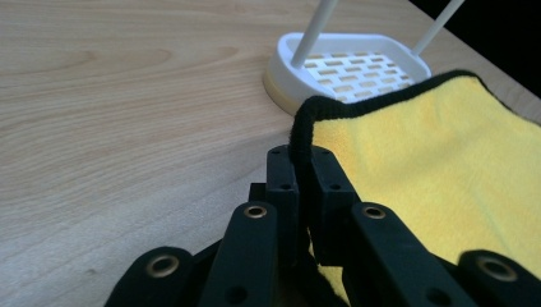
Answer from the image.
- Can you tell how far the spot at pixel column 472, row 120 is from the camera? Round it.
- 10 inches
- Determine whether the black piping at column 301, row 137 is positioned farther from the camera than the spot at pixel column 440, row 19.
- No
